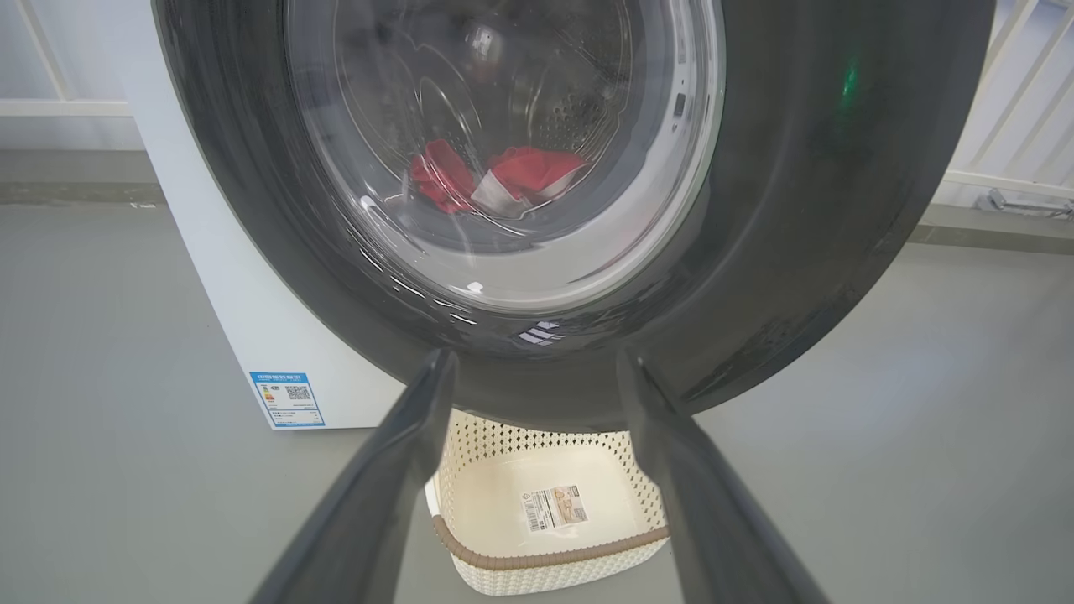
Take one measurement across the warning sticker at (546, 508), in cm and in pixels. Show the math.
Actual size ≈ 7.4 cm
Opposite edges: (525, 513), (581, 501)
Apparent size = √((581 − 525)² + (513 − 501)²) = 57 px
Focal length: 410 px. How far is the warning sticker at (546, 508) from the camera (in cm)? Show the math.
Distance from the camera = focal length × actual size / apparent size = 410 × 7.4 / 57 = 53.2 cm
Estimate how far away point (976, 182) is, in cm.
126.3
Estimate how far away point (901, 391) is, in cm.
72.7
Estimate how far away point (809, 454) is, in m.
0.61
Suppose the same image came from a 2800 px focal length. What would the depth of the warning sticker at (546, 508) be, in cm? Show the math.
Distance from the camera = focal length × actual size / apparent size = 2800 × 7.4 / 57 = 363.5 cm
